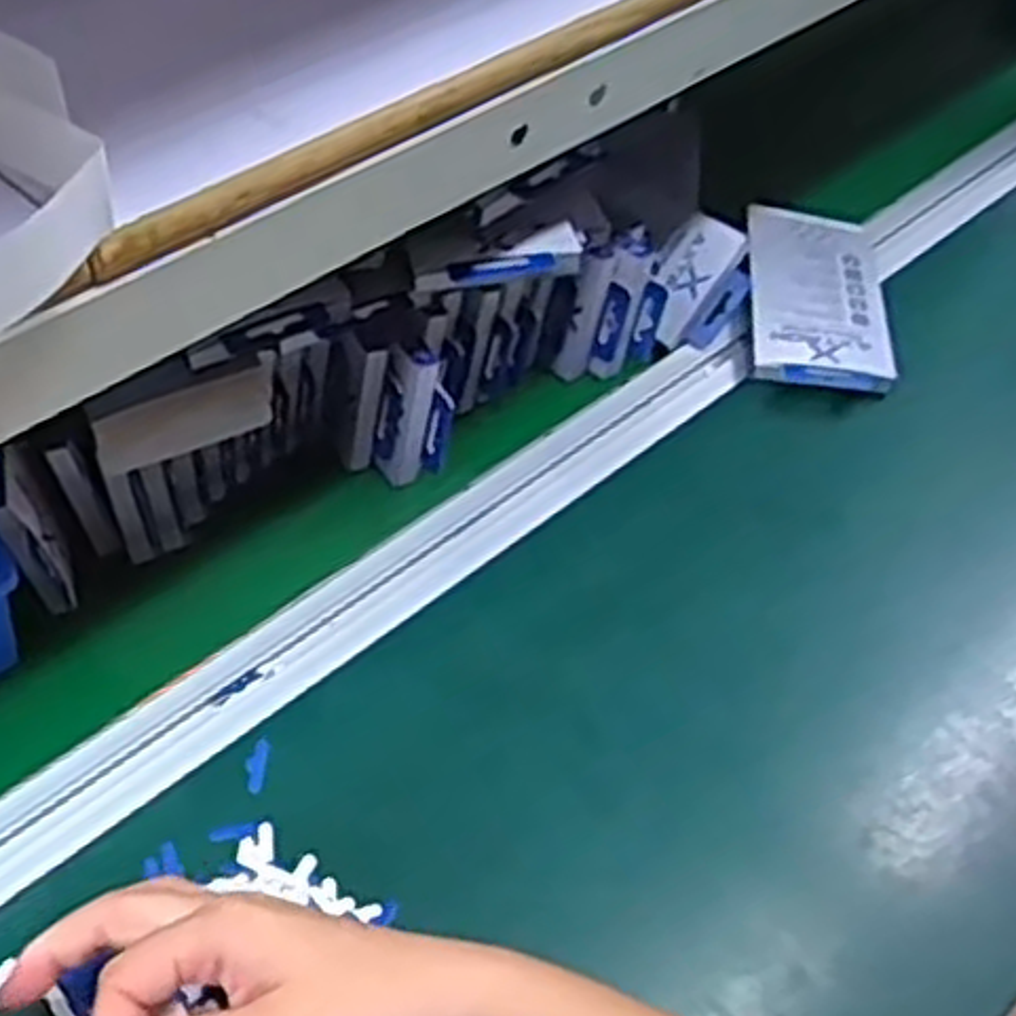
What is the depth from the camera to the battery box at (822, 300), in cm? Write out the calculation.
Edges: (822, 216), (822, 388)
True size across the view ≈ 9.9 cm
Apparent size = 388 − 216 = 172 px
Focal length ≈ 1330 px
Distance from the camera = focal length × true size ÷ apparent size = 1330 × 9.9 ÷ 172 = 76.6 cm
